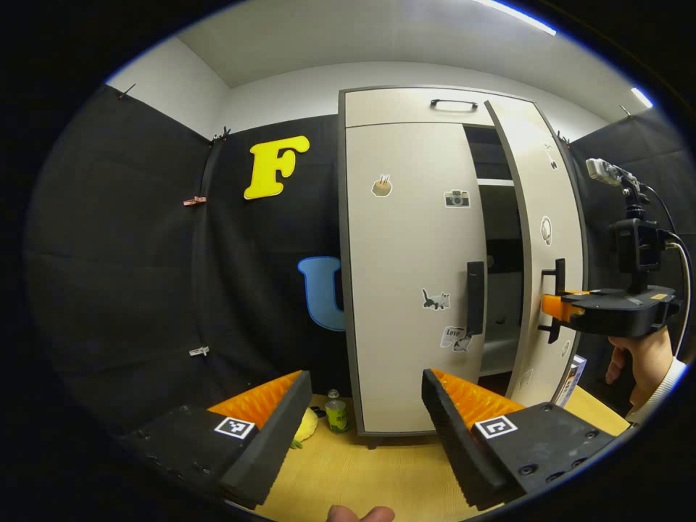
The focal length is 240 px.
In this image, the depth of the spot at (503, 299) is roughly 65 centimetres.
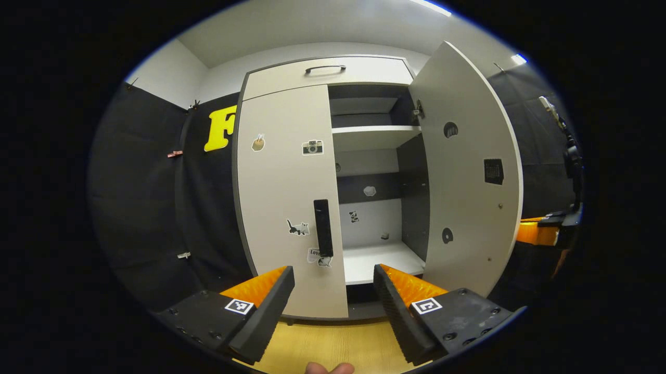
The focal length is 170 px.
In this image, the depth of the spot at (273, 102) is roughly 38 centimetres.
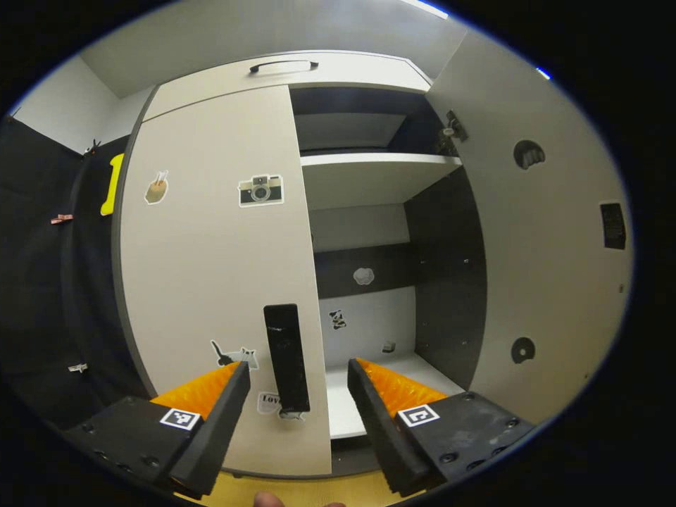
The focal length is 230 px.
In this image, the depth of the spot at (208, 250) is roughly 22 centimetres.
